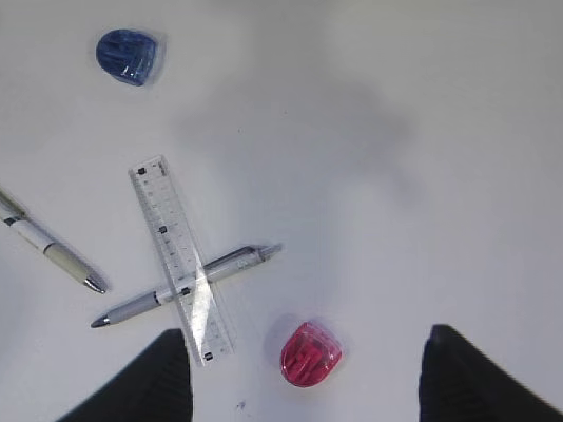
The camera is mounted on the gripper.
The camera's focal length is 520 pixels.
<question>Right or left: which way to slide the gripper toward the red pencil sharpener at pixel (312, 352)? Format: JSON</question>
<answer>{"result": "right"}</answer>
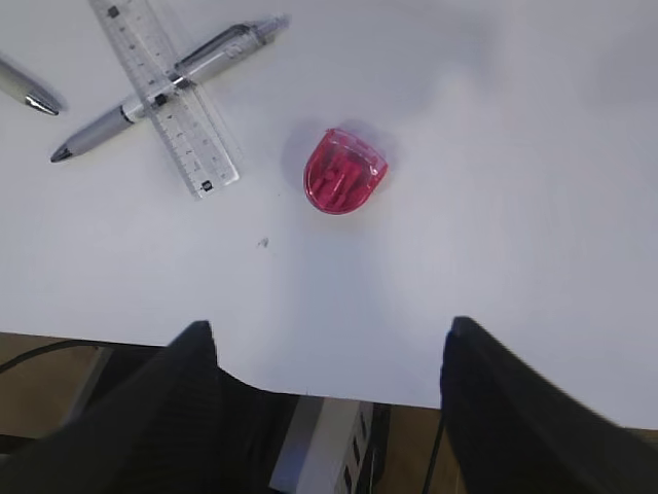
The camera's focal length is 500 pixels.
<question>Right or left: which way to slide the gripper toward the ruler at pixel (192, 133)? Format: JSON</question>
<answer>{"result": "left"}</answer>
